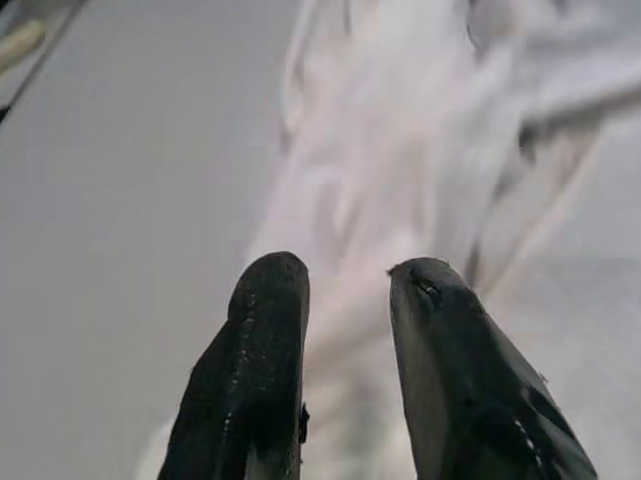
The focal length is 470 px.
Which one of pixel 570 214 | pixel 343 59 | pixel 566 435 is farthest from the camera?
pixel 343 59

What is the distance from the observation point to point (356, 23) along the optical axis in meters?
0.286

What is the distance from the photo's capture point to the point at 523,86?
0.217 meters

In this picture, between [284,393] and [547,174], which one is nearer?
[284,393]

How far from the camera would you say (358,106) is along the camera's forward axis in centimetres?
25.6

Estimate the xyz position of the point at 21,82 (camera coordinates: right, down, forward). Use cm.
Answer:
(-41.6, -21.9, 62.8)

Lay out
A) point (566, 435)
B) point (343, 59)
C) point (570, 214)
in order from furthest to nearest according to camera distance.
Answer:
point (343, 59)
point (570, 214)
point (566, 435)

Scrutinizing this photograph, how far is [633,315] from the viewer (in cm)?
16.2

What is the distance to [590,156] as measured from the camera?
0.203 metres

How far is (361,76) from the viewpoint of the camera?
0.868ft

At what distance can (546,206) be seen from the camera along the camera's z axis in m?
0.199

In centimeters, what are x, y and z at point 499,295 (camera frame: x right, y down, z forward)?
(7.1, 2.2, 18.6)

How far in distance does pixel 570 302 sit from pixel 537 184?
0.058 m

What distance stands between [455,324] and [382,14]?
0.820ft

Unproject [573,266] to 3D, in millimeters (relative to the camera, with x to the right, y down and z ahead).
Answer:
(97, 10, 181)

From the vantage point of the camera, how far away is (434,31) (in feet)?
0.804

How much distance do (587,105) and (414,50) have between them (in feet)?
0.292

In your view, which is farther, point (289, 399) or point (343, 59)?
point (343, 59)

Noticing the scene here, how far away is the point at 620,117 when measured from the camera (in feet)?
0.675

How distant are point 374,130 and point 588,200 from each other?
0.340 feet

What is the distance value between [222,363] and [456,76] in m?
0.213

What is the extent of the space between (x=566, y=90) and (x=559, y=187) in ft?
0.174
